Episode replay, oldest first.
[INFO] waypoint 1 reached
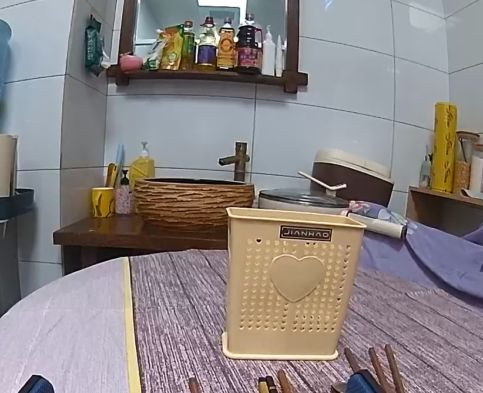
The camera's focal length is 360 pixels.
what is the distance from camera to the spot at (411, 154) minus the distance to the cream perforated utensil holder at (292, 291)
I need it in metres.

About 1.11 m further away.

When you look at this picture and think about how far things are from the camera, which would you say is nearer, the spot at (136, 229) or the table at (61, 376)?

That's the table at (61, 376).

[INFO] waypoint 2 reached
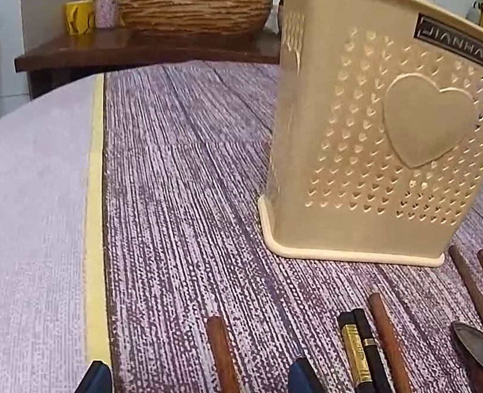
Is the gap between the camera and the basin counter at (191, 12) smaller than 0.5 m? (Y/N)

N.

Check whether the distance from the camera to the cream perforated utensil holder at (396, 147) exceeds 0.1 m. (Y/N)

Y.

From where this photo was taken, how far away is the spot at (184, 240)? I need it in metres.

0.21 m or so.

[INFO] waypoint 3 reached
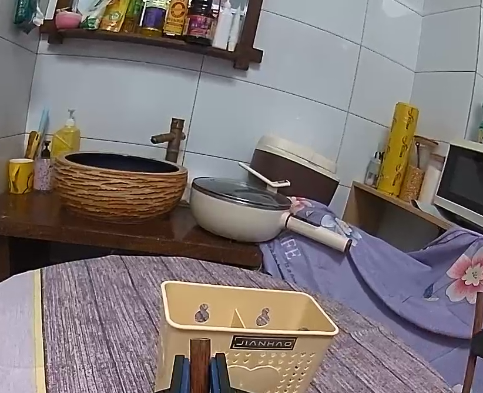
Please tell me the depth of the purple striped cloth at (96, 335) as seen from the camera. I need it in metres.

Estimated at 0.42 m.

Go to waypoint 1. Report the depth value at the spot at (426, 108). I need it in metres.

It's 1.46 m away.

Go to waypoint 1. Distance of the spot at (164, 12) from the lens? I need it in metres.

Around 1.38 m.

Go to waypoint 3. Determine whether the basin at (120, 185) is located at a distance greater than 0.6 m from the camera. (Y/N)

Y.

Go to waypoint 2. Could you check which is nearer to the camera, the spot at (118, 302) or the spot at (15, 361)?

The spot at (15, 361), it seems.

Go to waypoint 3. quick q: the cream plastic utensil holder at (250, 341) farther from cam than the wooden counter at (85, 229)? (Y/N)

N.

